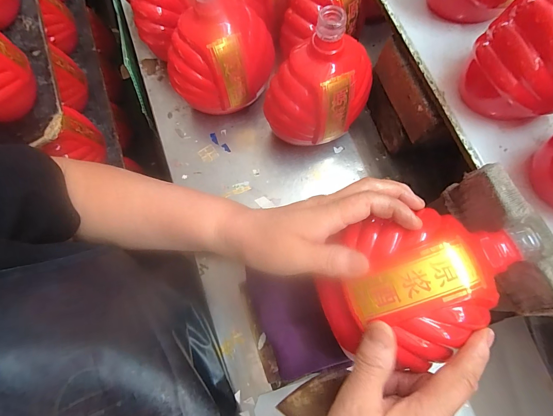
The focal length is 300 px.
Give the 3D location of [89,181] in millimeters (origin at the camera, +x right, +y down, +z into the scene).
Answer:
(-186, -26, 299)

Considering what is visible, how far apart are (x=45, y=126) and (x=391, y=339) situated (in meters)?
0.48

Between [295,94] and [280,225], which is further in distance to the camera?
[295,94]

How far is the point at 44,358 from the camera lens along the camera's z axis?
0.17 m

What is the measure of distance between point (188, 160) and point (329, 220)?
0.810 feet

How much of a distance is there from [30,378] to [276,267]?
0.16 m

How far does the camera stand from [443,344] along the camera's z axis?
216 millimetres

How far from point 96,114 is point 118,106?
18.4 cm

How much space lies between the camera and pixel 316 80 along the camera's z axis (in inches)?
11.79

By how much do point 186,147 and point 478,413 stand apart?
469 mm

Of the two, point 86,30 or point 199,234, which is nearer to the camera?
point 199,234

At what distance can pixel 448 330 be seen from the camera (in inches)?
8.43

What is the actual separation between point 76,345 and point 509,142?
378mm

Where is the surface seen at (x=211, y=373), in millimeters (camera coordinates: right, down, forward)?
(-66, 169, 309)

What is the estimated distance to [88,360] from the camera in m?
0.19

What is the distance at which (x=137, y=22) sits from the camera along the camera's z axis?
372 millimetres

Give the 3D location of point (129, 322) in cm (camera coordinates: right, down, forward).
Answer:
(-10.6, 8.2, 21.7)

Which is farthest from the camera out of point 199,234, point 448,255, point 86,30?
point 86,30

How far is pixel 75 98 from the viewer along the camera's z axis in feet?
1.86

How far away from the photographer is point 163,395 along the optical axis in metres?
0.21

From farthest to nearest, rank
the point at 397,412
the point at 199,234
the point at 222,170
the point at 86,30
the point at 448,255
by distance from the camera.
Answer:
the point at 86,30, the point at 222,170, the point at 199,234, the point at 448,255, the point at 397,412

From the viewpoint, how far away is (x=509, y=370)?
32.3cm
